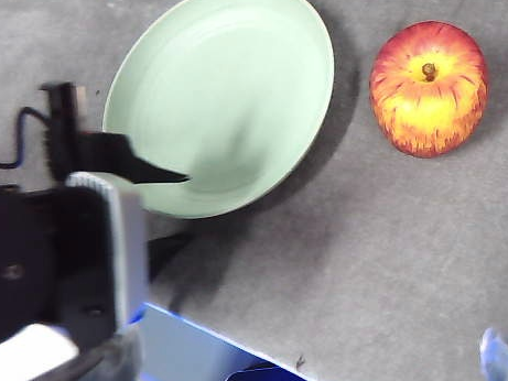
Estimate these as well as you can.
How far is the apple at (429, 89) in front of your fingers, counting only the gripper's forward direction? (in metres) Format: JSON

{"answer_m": 0.174}

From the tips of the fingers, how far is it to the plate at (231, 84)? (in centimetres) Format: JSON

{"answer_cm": 33.1}

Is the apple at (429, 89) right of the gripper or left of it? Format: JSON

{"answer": "right"}

